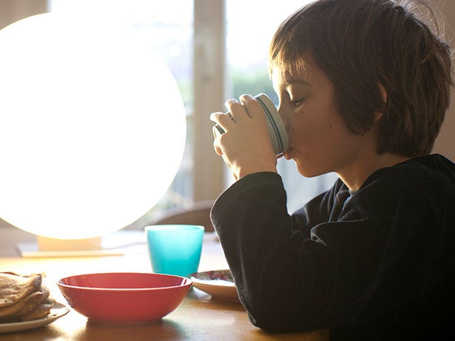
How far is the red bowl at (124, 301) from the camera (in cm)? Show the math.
Edge pixels: (56, 284), (192, 284)
Physical size ≈ 14.0 cm
Apparent size = 192 - 56 = 136 px
Focal length ≈ 650 px
Distance from the camera = focal length × physical size / apparent size = 650 × 14.0 / 136 = 66.9 cm
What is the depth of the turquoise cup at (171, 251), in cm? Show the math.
Edge pixels: (147, 248), (202, 248)
Physical size ≈ 8.2 cm
Apparent size = 202 - 147 = 55 px
Distance from the camera = focal length × physical size / apparent size = 650 × 8.2 / 55 = 96.9 cm
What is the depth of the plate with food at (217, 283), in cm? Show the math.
Edge pixels: (192, 285), (235, 285)
Physical size ≈ 5.6 cm
Apparent size = 235 - 192 = 43 px
Distance from the camera = focal length × physical size / apparent size = 650 × 5.6 / 43 = 84.7 cm
